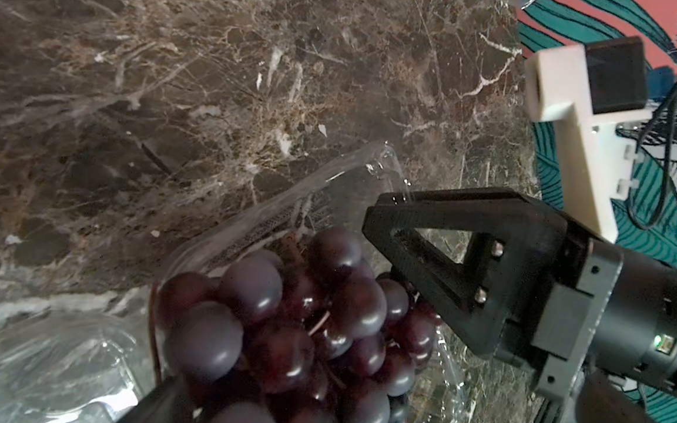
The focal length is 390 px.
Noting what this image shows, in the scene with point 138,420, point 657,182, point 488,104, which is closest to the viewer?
point 138,420

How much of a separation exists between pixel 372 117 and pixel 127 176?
0.160 m

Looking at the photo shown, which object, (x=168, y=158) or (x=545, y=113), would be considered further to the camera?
(x=168, y=158)

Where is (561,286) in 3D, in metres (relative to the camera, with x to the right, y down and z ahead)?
(0.081, 0.025, 0.139)

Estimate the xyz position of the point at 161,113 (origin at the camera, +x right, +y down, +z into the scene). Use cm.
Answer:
(-7.8, -4.2, 18.3)

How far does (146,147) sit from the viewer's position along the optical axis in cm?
17.9

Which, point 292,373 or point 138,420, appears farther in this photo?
point 292,373

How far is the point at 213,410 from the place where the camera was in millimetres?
120

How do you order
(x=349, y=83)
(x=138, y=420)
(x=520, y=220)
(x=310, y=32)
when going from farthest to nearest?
(x=349, y=83), (x=310, y=32), (x=520, y=220), (x=138, y=420)

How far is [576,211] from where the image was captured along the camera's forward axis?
16.4cm

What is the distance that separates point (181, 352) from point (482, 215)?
0.112 meters

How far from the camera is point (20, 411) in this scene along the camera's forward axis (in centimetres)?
15.6

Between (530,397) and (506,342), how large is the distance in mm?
387

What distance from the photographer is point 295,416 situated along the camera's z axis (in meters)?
0.127

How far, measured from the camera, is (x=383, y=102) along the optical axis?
0.940 feet

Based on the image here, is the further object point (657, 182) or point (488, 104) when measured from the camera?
point (657, 182)

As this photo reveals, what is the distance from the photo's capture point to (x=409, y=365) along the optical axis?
0.166 m

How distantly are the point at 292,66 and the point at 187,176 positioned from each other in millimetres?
86

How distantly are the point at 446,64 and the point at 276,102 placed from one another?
0.194 meters

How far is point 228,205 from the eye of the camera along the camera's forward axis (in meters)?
0.206

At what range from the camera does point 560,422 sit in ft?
1.738

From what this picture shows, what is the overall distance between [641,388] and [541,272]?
24.43 inches

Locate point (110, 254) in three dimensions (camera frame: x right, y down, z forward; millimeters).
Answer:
(-91, 15, 172)
